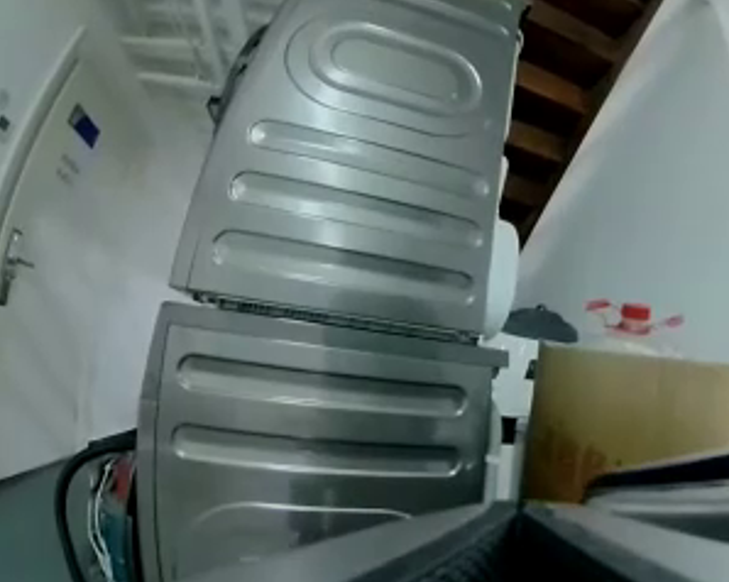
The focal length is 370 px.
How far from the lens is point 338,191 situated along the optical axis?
0.58m

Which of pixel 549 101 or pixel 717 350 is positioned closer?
pixel 717 350

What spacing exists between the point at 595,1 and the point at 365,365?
1717 millimetres

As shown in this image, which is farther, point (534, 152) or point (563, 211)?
point (563, 211)

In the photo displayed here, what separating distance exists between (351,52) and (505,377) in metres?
1.02

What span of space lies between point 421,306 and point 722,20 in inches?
64.77

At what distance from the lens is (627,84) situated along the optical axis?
4.313ft

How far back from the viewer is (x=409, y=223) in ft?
1.91

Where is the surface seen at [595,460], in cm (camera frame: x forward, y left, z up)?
(51.6, -38.3, -30.5)

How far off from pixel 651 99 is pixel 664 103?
10.3 centimetres

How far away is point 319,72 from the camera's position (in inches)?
24.58

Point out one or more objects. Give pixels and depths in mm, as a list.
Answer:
- stacked steel appliance (353,309): 552 mm

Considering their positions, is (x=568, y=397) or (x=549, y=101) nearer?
(x=568, y=397)

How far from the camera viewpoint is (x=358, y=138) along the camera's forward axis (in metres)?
0.60

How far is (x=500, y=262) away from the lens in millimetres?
609

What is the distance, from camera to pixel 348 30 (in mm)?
645

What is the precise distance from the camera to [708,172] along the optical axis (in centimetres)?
84.8

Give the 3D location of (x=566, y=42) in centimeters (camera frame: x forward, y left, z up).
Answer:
(127.1, -75.0, 110.0)
